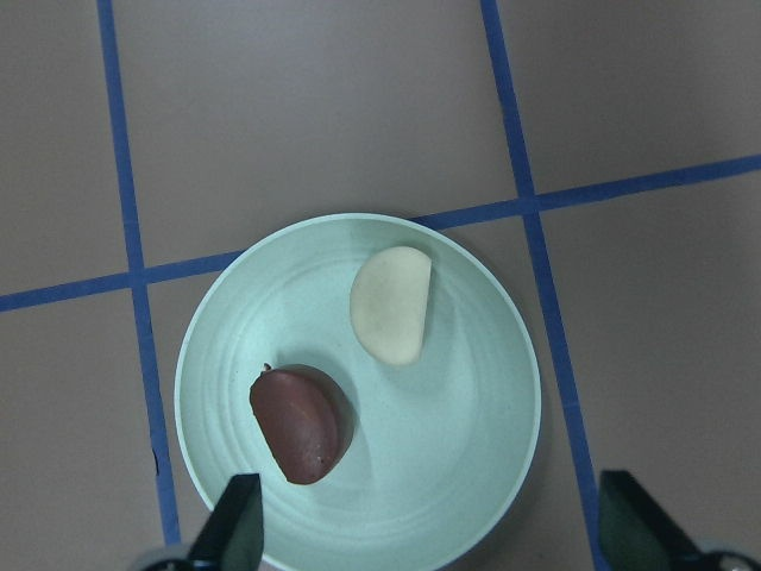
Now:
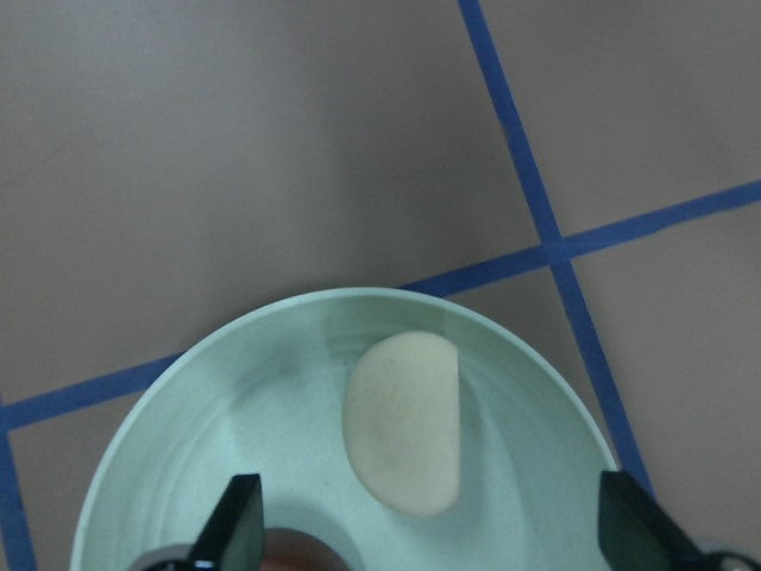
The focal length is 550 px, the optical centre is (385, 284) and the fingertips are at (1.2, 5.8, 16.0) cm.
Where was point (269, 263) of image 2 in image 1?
[319, 193]
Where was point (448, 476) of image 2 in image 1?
[413, 340]
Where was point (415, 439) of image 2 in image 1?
[394, 314]
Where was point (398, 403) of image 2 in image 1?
[386, 290]
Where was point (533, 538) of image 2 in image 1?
[478, 404]
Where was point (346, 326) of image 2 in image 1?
[363, 240]
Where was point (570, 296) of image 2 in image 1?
[534, 238]
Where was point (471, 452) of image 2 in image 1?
[443, 339]
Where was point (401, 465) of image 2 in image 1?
[383, 329]
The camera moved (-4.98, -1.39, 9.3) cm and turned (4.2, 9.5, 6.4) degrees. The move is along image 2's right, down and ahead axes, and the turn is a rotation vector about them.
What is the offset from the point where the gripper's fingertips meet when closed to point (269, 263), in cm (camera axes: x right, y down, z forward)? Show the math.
In image 1: (319, 193)
Lens distortion: small
Without the rotation = (319, 193) rotated by (-4.2, -9.5, -6.4) degrees = (217, 245)
Parallax in x = 217 - 269 = -52 px
Pixels from centre = 217 - 385 = -168 px
Depth = (focal length × move right - pixels from centre × move ahead) / parallax = (550 × (-4.98) - (-168) × 9.3) / (-52) = (-2739 - (-1562.4)) / (-52) = -1176.6 / (-52) = 22.6 cm
Right of the camera = (x - centre x) × depth / focal length = (269 - 385) × 22.6 / 550 = -4.8 cm
Down from the camera = (y - centre y) × depth / focal length = (263 - 284) × 22.6 / 550 = -0.9 cm
Offset = (right, down, depth) - fingertips = (-4.8, -0.9, 22.6) - (1.2, 5.8, 16.0) = (-6.0, -6.7, 6.6) cm
Between the fingers? no
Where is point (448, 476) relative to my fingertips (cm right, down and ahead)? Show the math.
In image 1: (413, 340)
Lens distortion: small
Without the rotation = (413, 340) rotated by (-4.2, -9.5, -6.4) degrees = (330, 383)
Parallax in x = 330 - 448 = -118 px
Pixels from centre = 330 - 385 = -55 px
Depth = (focal length × move right - pixels from centre × move ahead) / parallax = (550 × (-4.98) - (-55) × 9.3) / (-118) = (-2739 - (-511.5)) / (-118) = -2227.5 / (-118) = 18.9 cm
Right of the camera = (x - centre x) × depth / focal length = (448 - 385) × 18.9 / 550 = 2.2 cm
Down from the camera = (y - centre y) × depth / focal length = (476 - 284) × 18.9 / 550 = 6.6 cm
Offset = (right, down, depth) - fingertips = (2.2, 6.6, 18.9) - (1.2, 5.8, 16.0) = (1.0, 0.8, 2.9) cm
Between the fingers? no
